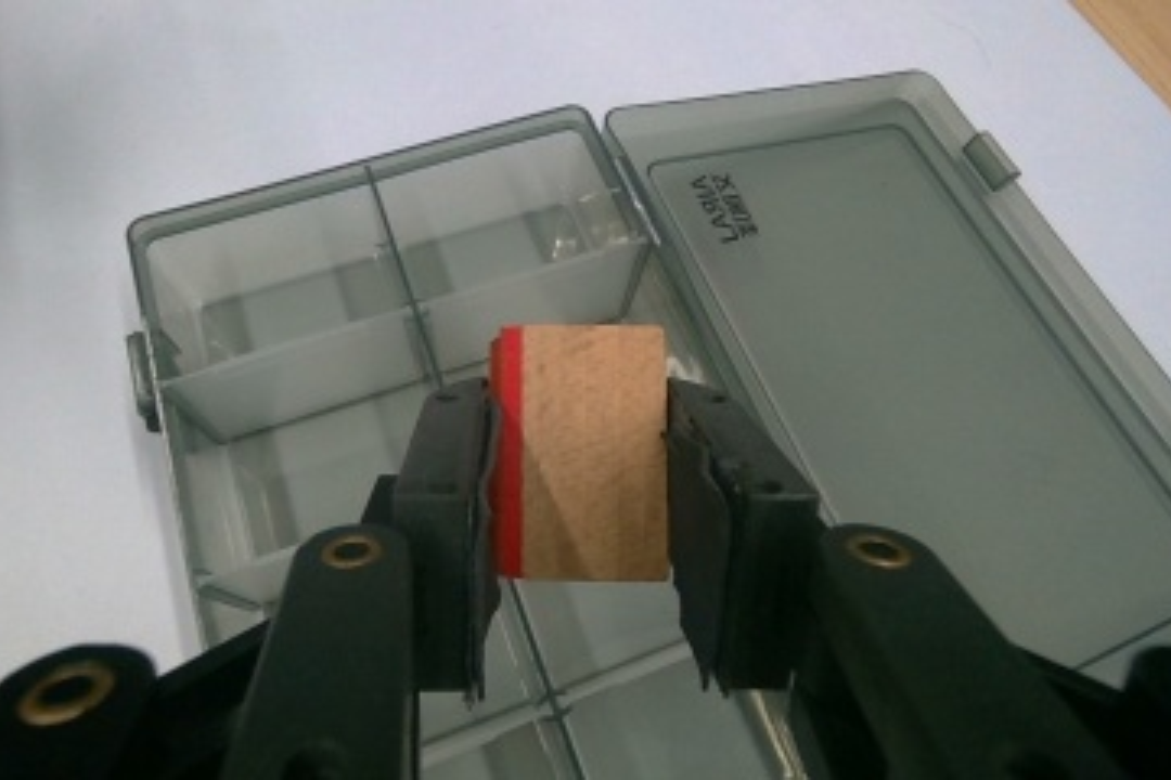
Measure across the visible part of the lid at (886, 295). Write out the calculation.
Physical span ≈ 18.9 cm
Edges: (740, 95), (1135, 636)
Span in the image = √((1135 − 740)² + (636 − 95)²) = 670 px
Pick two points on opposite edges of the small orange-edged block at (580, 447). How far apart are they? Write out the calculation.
Physical span ≈ 3.1 cm
Edges: (580, 326), (580, 580)
Span in the image = 580 − 326 = 254 px
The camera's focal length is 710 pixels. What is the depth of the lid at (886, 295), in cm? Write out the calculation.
Distance from the camera = focal length × physical span ÷ span in the image = 710 × 18.9 ÷ 670 = 20.0 cm
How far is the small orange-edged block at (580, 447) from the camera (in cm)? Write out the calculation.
Distance from the camera = focal length × physical span ÷ span in the image = 710 × 3.1 ÷ 254 = 8.7 cm
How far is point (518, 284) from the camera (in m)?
0.180
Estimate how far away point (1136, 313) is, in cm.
23.1
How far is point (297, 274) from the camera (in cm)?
22.1
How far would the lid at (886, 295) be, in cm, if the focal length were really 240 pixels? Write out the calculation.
Distance from the camera = focal length × physical span ÷ span in the image = 240 × 18.9 ÷ 670 = 6.8 cm
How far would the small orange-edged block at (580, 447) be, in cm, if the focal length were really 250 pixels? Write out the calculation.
Distance from the camera = focal length × physical span ÷ span in the image = 250 × 3.1 ÷ 254 = 3.1 cm
